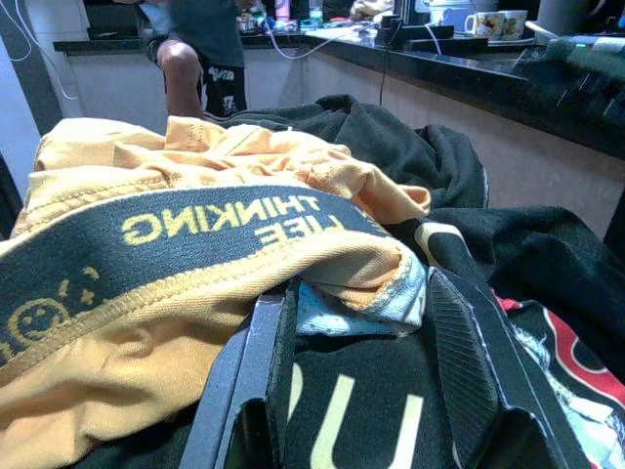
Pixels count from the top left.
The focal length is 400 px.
Point to a black printed garment.
(370, 411)
Is the spot at (73, 256) nearer the camera than the spot at (51, 174), or is it the reverse? Tell me briefly.
The spot at (73, 256), I think.
Ranking the spot at (558, 429) and the spot at (363, 379) by distance from the camera, which comes out farther? Answer in a sentence.
The spot at (363, 379) is further away.
